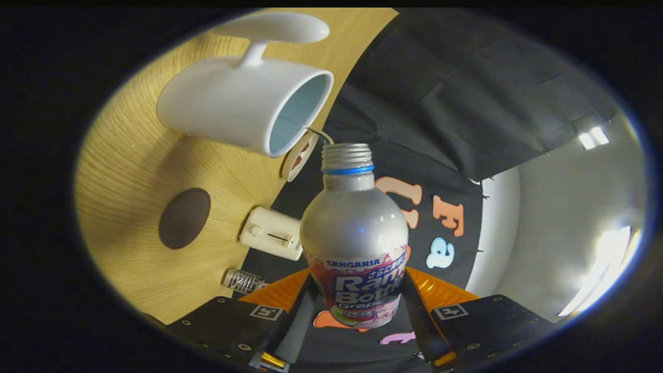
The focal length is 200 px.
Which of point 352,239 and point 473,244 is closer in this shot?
point 352,239

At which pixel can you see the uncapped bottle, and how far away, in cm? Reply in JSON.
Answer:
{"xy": [353, 233], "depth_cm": 8.9}

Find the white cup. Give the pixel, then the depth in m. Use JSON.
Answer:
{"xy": [240, 104], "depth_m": 0.079}

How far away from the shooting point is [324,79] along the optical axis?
10.1 centimetres

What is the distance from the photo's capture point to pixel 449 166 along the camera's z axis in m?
0.994

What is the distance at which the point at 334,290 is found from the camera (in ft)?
0.332

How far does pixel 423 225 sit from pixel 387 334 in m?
0.680

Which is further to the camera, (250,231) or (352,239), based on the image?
(250,231)

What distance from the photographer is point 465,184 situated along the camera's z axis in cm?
102.8

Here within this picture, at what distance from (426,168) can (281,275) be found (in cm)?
94.8

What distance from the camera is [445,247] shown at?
0.881 meters

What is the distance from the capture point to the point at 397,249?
0.094 m

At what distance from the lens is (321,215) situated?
3.85 inches

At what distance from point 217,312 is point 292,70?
136 millimetres

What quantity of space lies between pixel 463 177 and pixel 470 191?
12.3cm

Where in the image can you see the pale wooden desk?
(126, 174)

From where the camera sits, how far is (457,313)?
0.184 ft

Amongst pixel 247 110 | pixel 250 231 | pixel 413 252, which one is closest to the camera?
pixel 247 110

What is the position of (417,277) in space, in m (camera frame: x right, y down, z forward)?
(0.055, 0.068, 0.106)

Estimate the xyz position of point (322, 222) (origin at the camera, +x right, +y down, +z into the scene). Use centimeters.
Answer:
(-0.5, 2.0, 9.6)
